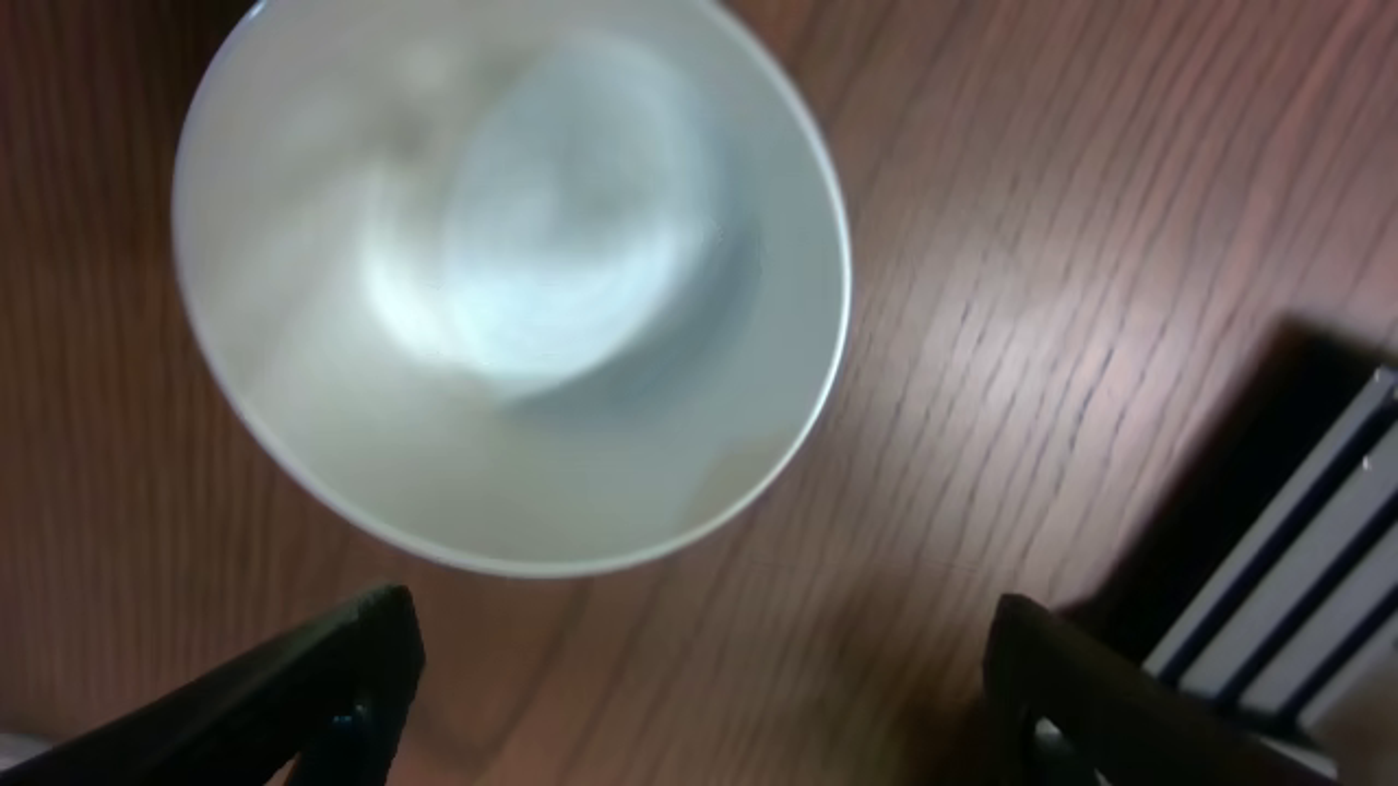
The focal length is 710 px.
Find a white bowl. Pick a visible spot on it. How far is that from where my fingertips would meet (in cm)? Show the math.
Where the fingertips would meet: at (691, 650), depth ≈ 9.5 cm
White bowl: at (560, 483), depth ≈ 16.9 cm
Ahead = object depth − fingertip depth = 16.9 − 9.5 = 7.4 cm
Right of the fingertips ≈ -3.1 cm
Down from the fingertips ≈ -1.3 cm
Distance = √(ahead² + right² + down²) = √(7.4² + (-3.1)² + (-1.3)²) = 8.1 cm
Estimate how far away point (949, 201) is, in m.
0.16
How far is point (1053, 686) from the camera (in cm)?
7.4
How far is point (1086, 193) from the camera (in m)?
0.16
